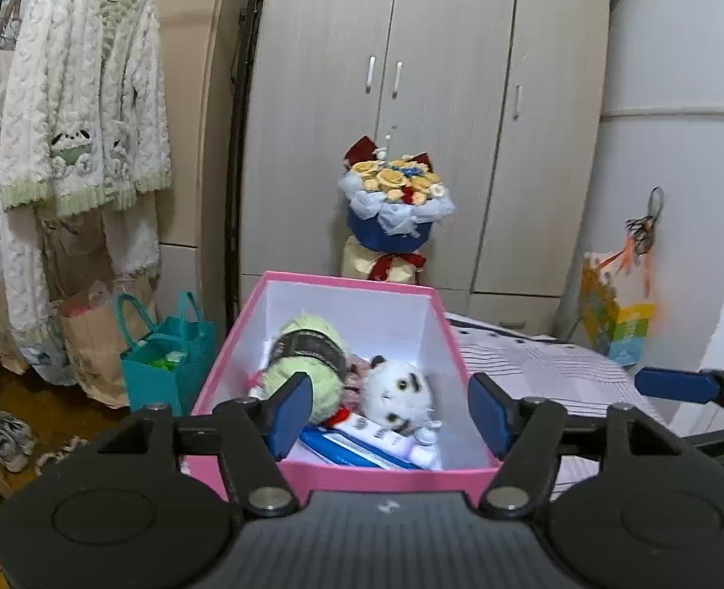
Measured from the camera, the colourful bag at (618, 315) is 78cm away.
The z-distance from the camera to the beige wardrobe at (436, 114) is 102cm.
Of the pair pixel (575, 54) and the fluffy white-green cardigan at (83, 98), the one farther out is pixel (575, 54).
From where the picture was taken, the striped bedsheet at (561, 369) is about 55cm away.
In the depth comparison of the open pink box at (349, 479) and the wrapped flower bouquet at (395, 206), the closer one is the open pink box.
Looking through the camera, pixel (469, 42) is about 94cm away.
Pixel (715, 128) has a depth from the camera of 58cm.
